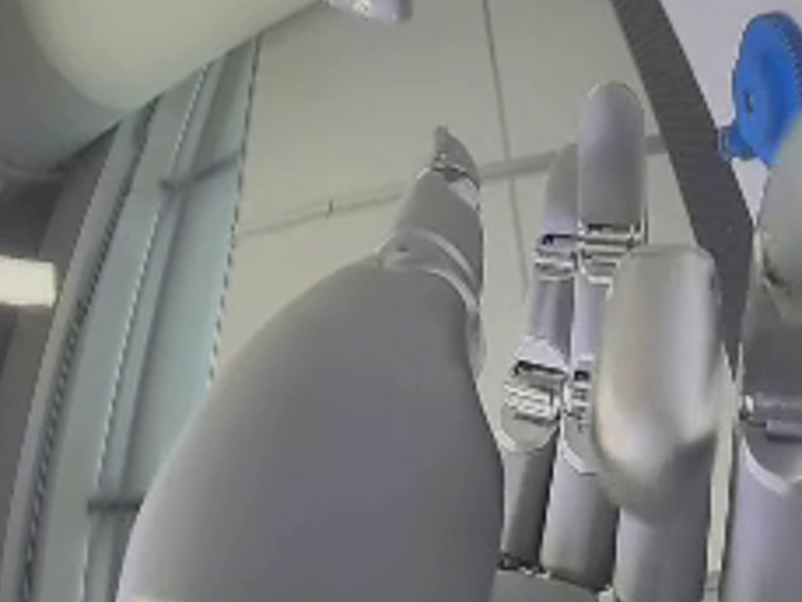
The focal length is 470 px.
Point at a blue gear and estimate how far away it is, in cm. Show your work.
Location: (775, 78)
Opposite edges: (759, 157), (790, 17)
Span in the image = √((790 - 759)² + (157 - 17)²) = 143 px
Physical span ≈ 5.5 cm
Distance from the camera = focal length · physical span / span in the image = 470 · 5.5 / 143 = 18.1 cm
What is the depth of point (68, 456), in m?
1.42
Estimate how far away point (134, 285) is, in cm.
182.4
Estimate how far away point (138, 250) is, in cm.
184.9
